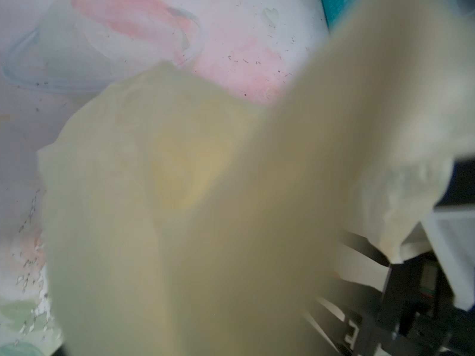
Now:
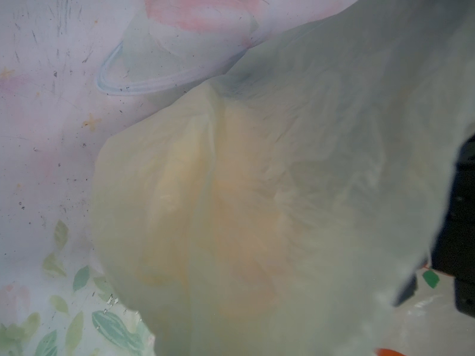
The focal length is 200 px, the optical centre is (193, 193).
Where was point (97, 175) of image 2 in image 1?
[4, 183]
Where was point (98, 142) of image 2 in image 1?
[5, 143]
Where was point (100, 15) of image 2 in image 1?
out of view
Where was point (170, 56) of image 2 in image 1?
[100, 56]
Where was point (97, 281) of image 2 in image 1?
[5, 310]
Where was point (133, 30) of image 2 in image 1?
[54, 18]
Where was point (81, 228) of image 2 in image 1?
out of view
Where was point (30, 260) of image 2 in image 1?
out of view
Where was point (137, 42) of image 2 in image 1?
[59, 32]
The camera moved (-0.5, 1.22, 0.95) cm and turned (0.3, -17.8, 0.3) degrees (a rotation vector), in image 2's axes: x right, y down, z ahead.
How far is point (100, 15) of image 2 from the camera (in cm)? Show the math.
In image 1: out of view, so can't triangulate
Estimated depth ≈ 28.1 cm
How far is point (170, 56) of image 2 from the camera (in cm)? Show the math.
In image 1: (100, 56)
Lens distortion: small, but non-square pixels can throw off triangulation
Estimated depth ≈ 27.4 cm
